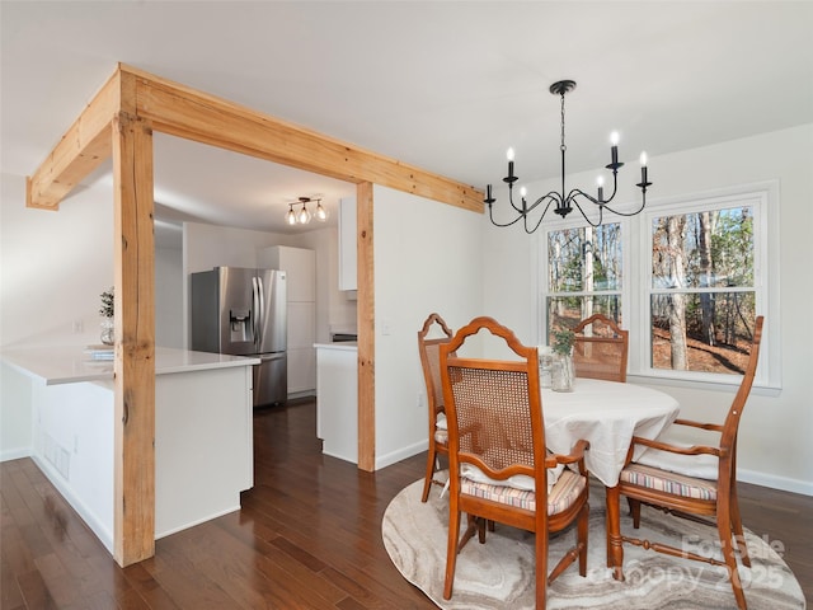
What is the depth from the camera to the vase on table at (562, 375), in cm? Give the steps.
Edges: (562, 354), (562, 392)
Actual span across the line of sight ≈ 21.3 cm
Span in pixels = 392 - 354 = 38 px
Focal length ≈ 450 px
Distance from the camera = focal length * actual span / span in pixels = 450 * 21.3 / 38 = 252.2 cm
